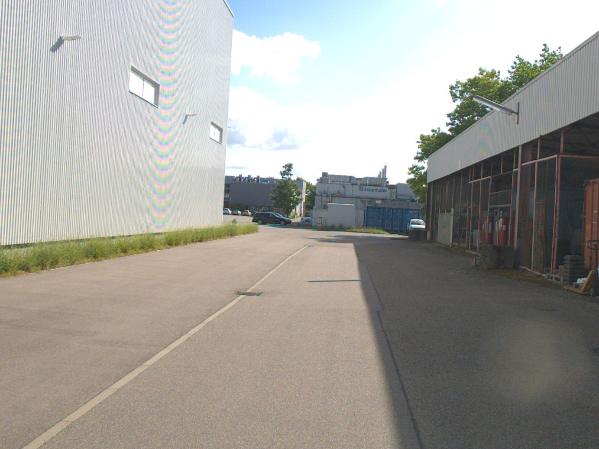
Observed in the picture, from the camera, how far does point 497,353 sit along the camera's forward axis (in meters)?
7.94

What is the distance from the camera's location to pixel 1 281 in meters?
13.0

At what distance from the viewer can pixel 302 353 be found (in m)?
7.92

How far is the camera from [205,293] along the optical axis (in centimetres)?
1373

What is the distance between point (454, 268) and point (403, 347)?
14.1m

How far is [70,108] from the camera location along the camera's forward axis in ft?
72.9

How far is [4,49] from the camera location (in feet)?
58.9

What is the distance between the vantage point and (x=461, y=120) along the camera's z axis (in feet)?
175

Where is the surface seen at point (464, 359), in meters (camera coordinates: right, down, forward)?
(1.80, 1.41, 7.58)

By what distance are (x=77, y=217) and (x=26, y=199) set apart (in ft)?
12.1

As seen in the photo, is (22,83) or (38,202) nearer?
(22,83)

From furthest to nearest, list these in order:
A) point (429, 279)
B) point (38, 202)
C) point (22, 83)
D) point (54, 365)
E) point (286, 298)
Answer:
point (38, 202) > point (22, 83) > point (429, 279) > point (286, 298) > point (54, 365)

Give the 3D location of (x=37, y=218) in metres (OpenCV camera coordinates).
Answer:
(-7.40, -0.17, 20.40)

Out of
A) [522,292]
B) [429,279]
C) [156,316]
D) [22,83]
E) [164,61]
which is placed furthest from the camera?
[164,61]

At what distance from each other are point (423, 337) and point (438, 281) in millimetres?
8303

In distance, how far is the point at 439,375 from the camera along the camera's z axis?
6.76 meters

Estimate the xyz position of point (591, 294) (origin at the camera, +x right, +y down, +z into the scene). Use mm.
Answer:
(6304, 1440, 14755)

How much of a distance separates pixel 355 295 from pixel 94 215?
13748mm

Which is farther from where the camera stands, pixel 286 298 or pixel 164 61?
pixel 164 61

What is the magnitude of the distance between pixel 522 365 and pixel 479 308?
4.75 m

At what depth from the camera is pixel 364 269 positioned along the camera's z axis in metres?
20.4

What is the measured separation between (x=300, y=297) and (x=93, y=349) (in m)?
6.03

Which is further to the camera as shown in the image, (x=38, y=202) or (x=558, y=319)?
(x=38, y=202)
